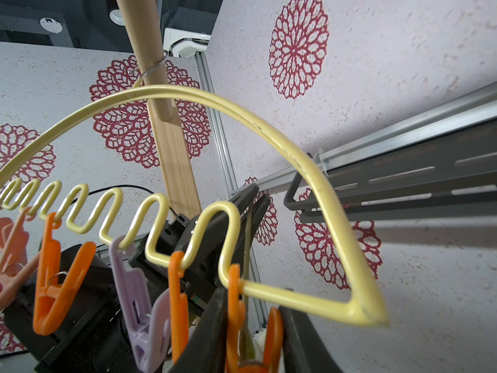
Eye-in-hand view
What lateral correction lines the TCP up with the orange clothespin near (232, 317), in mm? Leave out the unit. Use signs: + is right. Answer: -10
